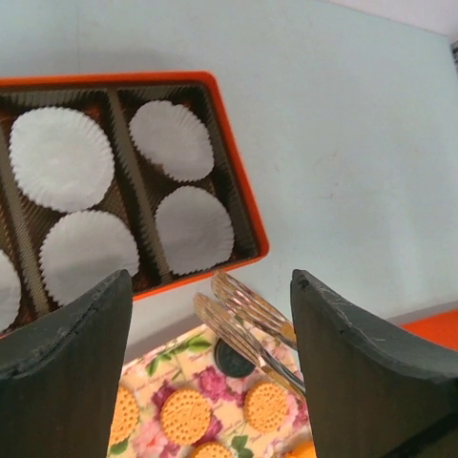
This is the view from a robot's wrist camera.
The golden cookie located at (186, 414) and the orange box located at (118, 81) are 0.311m apart.
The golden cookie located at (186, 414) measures 0.046m across.
